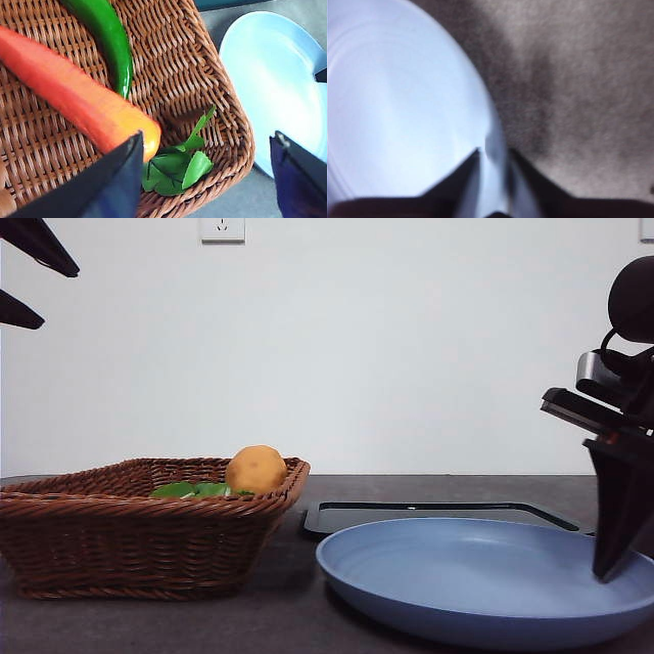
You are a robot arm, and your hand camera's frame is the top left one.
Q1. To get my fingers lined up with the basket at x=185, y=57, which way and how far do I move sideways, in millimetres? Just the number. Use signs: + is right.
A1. -20

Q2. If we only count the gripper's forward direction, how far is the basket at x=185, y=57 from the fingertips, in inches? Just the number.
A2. 8.1

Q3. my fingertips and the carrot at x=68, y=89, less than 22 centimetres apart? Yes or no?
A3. Yes.

